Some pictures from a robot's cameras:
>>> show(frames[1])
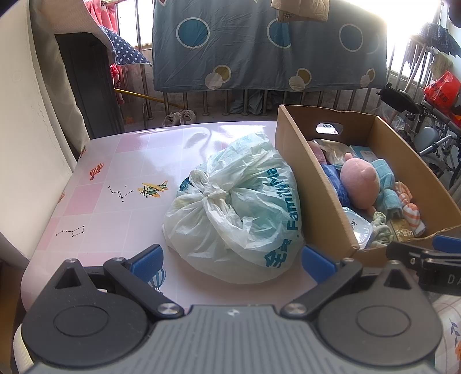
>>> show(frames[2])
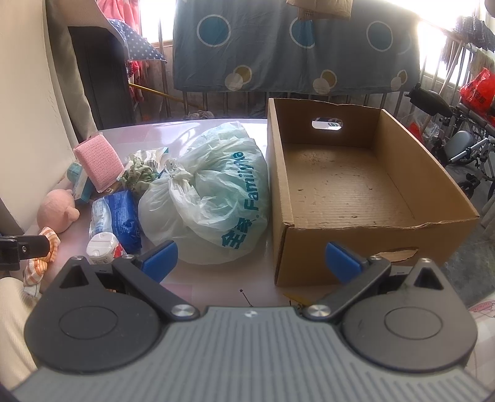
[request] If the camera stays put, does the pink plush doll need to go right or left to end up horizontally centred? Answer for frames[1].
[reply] left
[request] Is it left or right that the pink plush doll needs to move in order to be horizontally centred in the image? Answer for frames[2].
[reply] right
